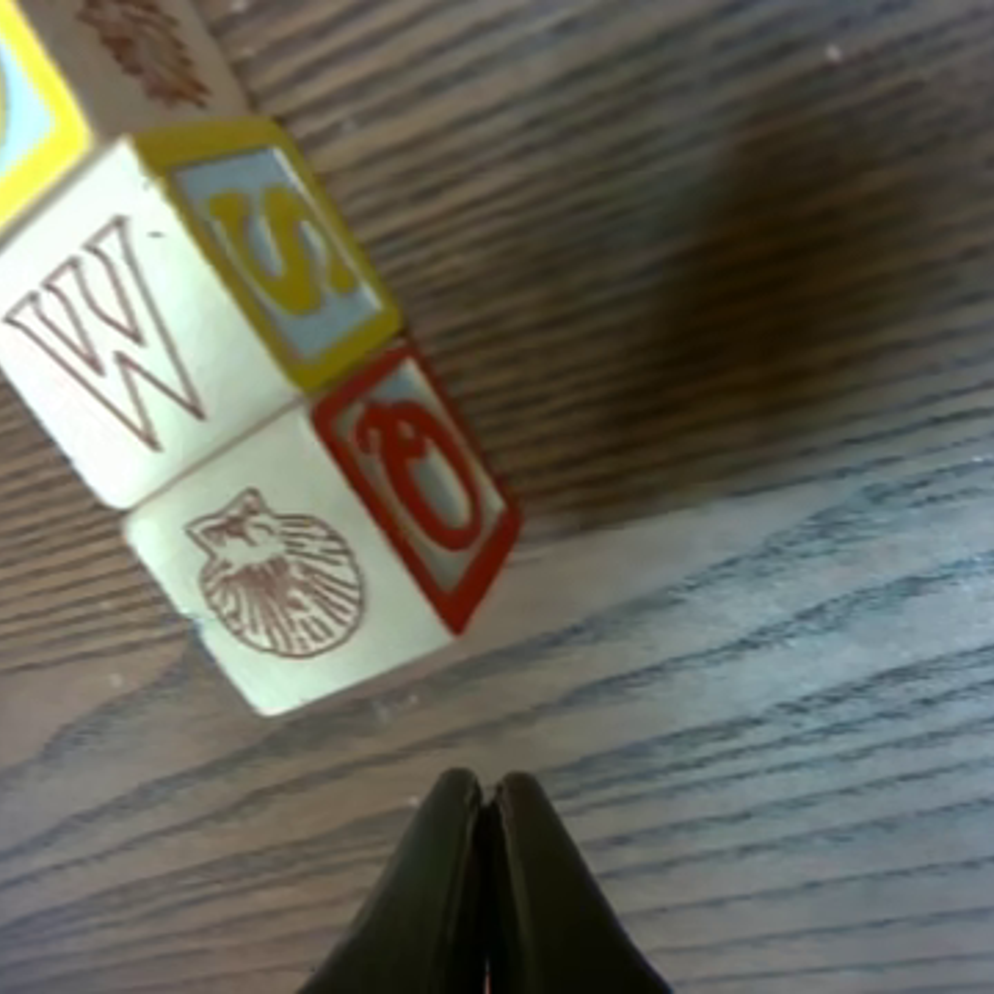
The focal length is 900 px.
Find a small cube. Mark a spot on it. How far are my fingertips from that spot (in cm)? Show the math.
Where the fingertips would meet: at (481, 822), depth: about 9.5 cm
Small cube: at (321, 548), depth: about 9.8 cm
Forward = object depth - fingertip depth = 9.8 - 9.5 = 0.3 cm
Right of the fingertips: about -1.8 cm
Down from the fingertips: about -2.9 cm
Distance = sqrt(forward^2 + right^2 + down^2) = sqrt(0.3^2 + (-1.8)^2 + (-2.9)^2) = 3.4 cm
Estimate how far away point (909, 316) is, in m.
0.098
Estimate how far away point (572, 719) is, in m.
0.134
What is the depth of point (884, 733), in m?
0.120
